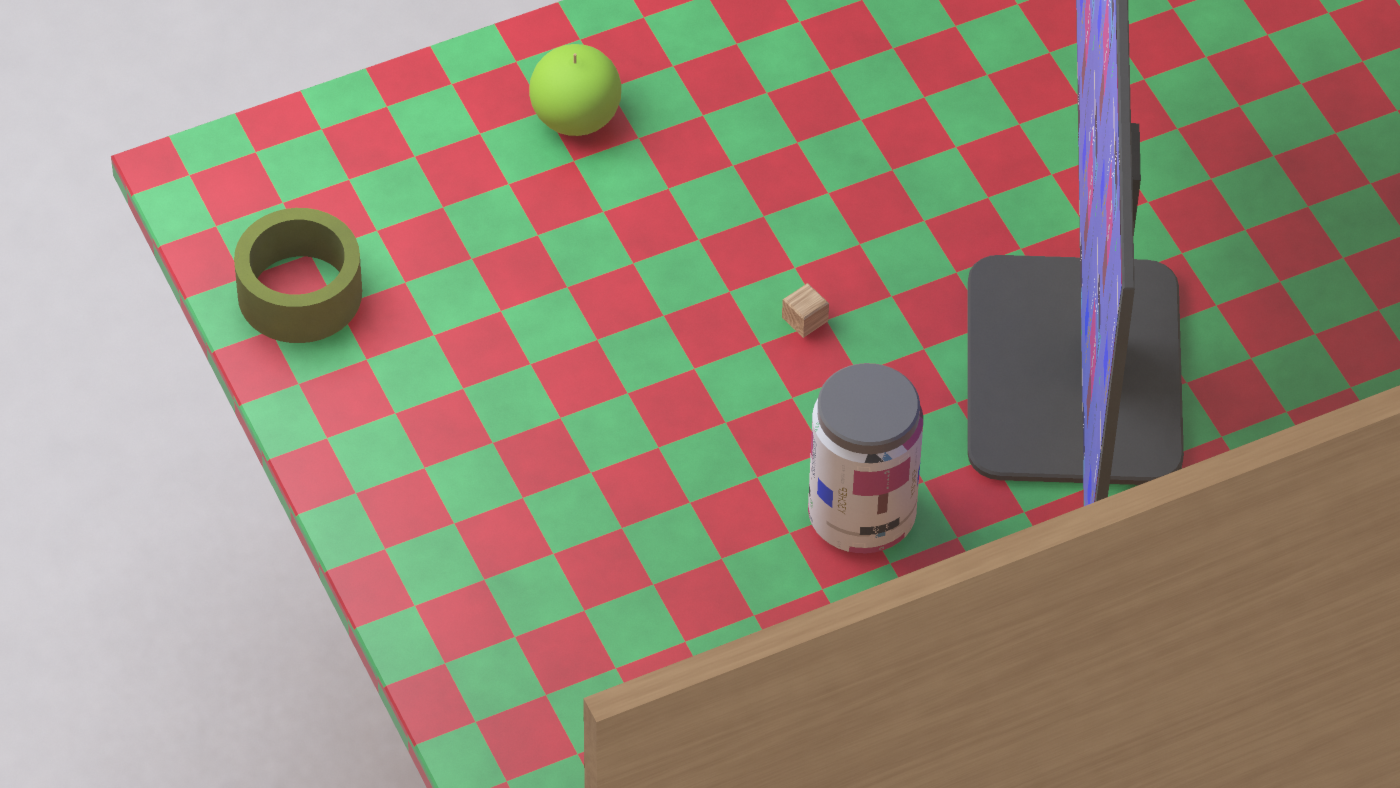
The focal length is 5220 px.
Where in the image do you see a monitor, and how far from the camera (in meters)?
(1081, 315), 4.018 meters

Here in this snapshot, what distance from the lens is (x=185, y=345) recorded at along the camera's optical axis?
491.9 centimetres

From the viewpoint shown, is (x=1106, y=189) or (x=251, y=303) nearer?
(x=1106, y=189)

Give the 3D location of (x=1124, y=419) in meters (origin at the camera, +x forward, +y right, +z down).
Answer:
(4.122, 0.335, 0.020)

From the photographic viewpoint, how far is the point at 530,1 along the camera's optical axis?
16.988 ft

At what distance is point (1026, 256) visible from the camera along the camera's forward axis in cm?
421.8

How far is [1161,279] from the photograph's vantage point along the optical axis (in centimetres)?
420.5

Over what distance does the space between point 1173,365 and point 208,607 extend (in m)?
1.035

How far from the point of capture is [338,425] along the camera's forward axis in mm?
4121

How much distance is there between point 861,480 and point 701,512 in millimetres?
164

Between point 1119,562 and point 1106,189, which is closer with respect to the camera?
point 1119,562

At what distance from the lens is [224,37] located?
514.5 centimetres

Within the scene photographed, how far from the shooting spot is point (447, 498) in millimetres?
4081

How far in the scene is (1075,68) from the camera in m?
4.349

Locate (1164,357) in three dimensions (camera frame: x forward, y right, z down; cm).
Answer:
(415.9, 37.0, -2.9)

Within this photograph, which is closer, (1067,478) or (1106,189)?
(1106,189)

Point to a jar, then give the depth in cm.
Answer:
[865, 458], 395.0 cm

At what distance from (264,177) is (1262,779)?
1015 mm

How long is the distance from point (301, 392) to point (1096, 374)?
26.96 inches
